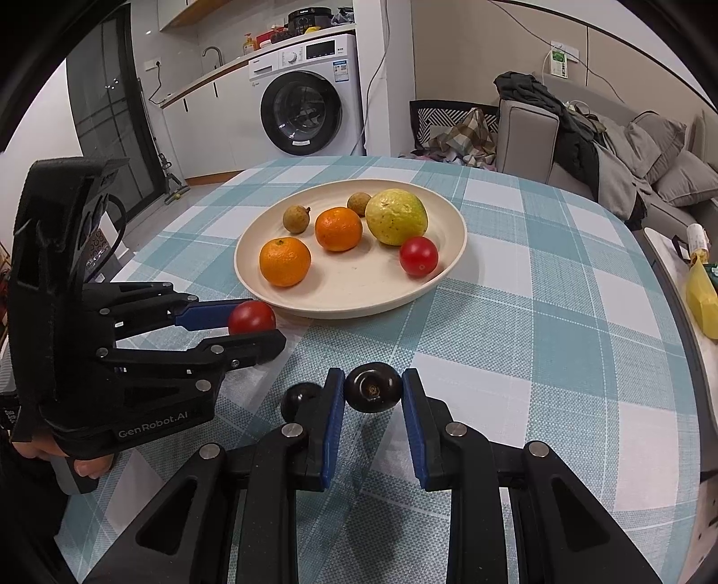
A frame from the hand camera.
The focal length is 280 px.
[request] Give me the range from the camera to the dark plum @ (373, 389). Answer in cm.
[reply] 11.5 cm
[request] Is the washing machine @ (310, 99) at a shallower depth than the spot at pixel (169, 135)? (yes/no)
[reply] yes
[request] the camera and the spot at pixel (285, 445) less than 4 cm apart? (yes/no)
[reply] no
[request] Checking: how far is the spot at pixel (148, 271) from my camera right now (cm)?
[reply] 25.7 cm
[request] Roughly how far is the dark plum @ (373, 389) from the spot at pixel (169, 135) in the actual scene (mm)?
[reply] 2946 mm
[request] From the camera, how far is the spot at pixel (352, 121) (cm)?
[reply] 123.5 cm
